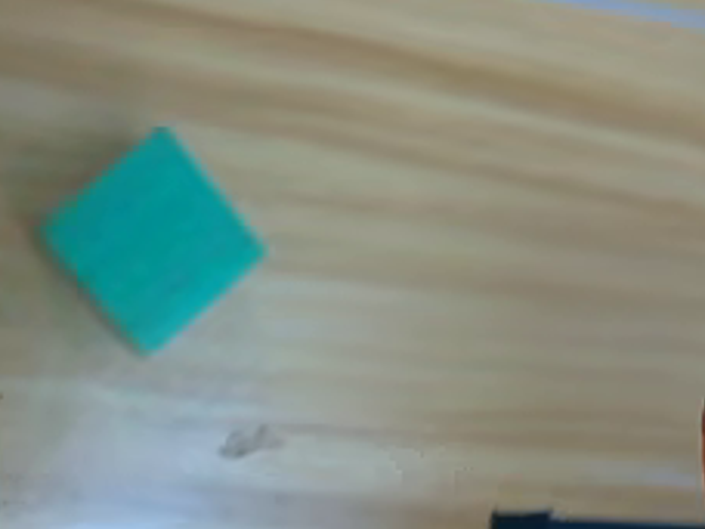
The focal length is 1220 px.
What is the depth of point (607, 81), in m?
0.365
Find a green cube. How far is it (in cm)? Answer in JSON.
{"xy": [146, 236], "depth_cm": 29.3}
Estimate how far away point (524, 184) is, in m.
0.362
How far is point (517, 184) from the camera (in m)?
0.361
